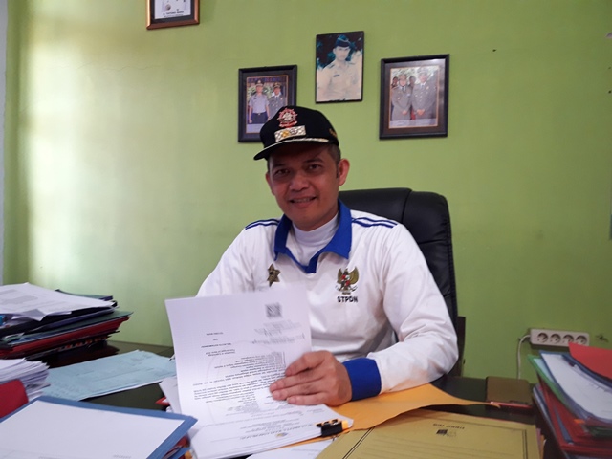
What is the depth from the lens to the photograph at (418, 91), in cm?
208.0
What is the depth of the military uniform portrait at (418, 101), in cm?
208.0
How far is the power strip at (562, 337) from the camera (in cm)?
192.4
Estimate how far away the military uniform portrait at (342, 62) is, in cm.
217.4
